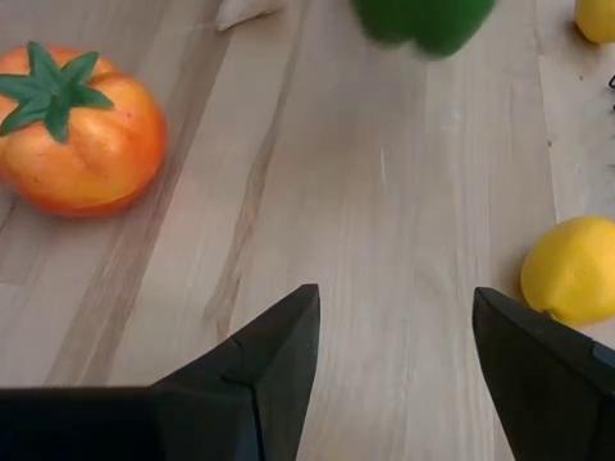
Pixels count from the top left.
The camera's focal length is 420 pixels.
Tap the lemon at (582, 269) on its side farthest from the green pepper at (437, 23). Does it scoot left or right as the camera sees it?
Left
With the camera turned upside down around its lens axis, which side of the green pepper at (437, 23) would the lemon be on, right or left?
Left
